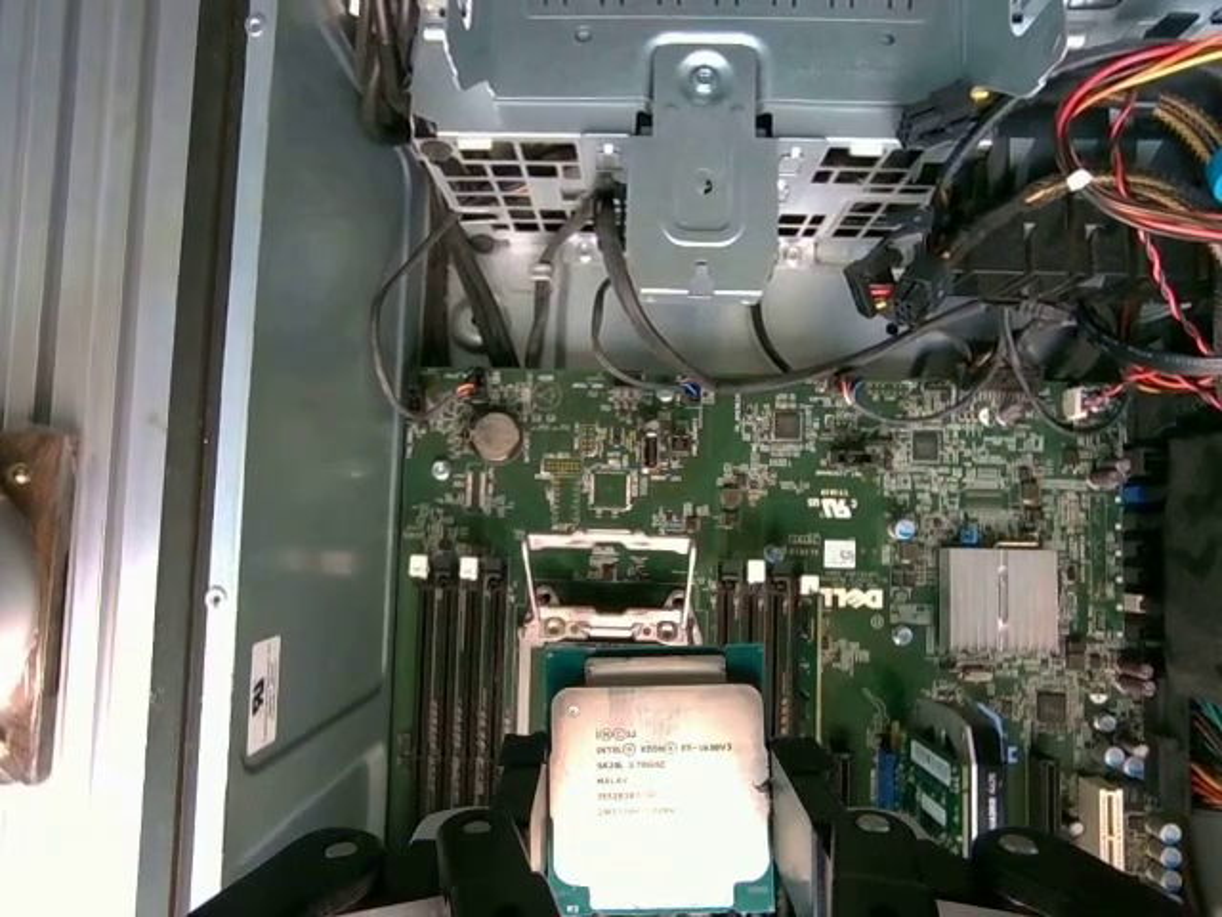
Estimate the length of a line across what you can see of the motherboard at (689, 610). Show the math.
Real size ≈ 30.2 cm
Edges: (401, 590), (1125, 641)
Apparent size = √((1125 - 401)² + (641 - 590)²) = 726 px
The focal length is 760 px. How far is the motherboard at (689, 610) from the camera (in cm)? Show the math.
Distance from the camera = focal length · real size / apparent size = 760 · 30.2 / 726 = 31.6 cm
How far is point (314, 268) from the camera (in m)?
0.232
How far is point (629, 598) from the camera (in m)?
0.315
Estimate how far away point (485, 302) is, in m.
0.335
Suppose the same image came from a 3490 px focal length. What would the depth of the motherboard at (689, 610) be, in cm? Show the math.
Distance from the camera = focal length · real size / apparent size = 3490 · 30.2 / 726 = 145.2 cm
